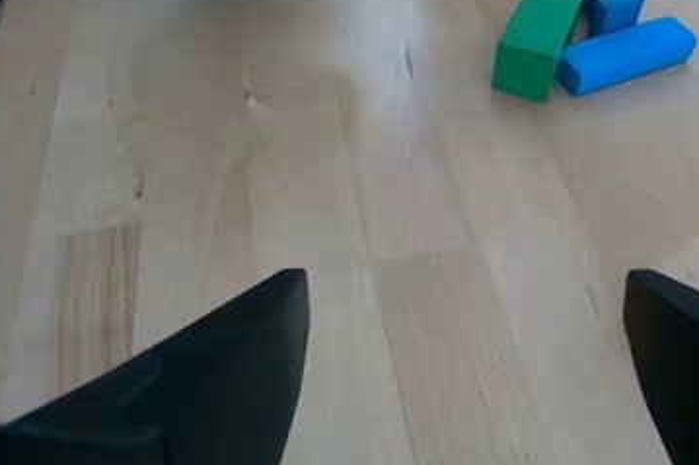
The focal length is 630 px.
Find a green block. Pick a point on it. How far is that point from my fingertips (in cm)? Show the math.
Where the fingertips would meet: at (473, 302), depth ≈ 10.9 cm
Green block: at (544, 18), depth ≈ 32.1 cm
Forward = object depth − fingertip depth = 32.1 − 10.9 = 21.2 cm
Right of the fingertips ≈ 5.7 cm
Down from the fingertips ≈ -10.9 cm
Distance = √(forward² + right² + down²) = √(21.2² + 5.7² + (-10.9)²) = 24.5 cm
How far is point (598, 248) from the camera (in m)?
0.265
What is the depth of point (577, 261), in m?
0.261
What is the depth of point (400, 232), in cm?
27.0
